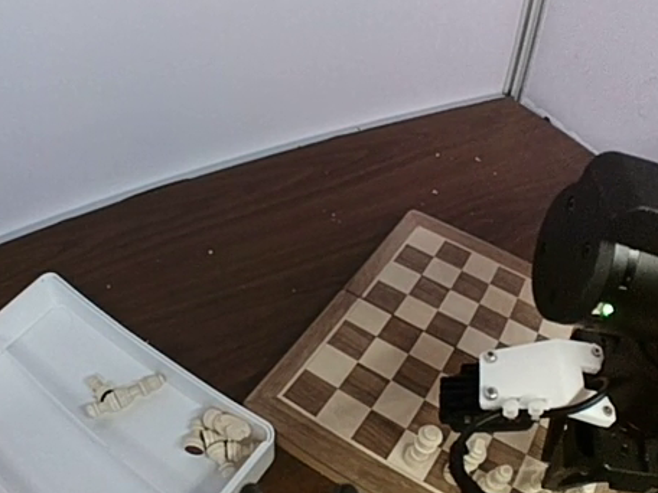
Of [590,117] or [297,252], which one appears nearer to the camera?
[297,252]

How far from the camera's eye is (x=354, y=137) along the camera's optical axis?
67.4 cm

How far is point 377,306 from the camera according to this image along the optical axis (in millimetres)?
423

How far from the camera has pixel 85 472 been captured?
1.020ft

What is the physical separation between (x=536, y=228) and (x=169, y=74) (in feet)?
1.544

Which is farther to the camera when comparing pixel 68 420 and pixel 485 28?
pixel 485 28

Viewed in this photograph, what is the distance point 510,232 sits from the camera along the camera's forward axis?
54.5 centimetres

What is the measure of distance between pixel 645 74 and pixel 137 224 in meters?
0.767

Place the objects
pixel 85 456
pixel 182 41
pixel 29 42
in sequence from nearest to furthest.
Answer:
pixel 85 456 < pixel 29 42 < pixel 182 41

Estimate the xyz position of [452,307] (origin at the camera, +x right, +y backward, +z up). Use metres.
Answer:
(0.111, -0.427, -0.055)

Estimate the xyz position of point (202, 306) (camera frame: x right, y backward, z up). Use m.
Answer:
(-0.118, -0.443, -0.056)

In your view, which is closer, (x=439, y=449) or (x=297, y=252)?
(x=439, y=449)

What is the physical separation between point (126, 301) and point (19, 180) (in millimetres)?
218

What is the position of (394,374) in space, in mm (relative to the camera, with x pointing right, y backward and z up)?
(53, -375, -101)

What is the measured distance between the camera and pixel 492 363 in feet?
0.808

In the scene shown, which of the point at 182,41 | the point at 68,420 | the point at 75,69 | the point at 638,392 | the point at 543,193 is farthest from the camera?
the point at 543,193

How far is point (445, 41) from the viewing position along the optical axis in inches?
28.00

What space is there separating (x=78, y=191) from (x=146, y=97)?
14.4cm

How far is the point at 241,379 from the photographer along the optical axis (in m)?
0.391

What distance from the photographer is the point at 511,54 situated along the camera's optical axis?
80.9 centimetres

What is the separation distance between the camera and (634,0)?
0.592m

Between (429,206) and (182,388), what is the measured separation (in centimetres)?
35.0

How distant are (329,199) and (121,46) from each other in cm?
29.6
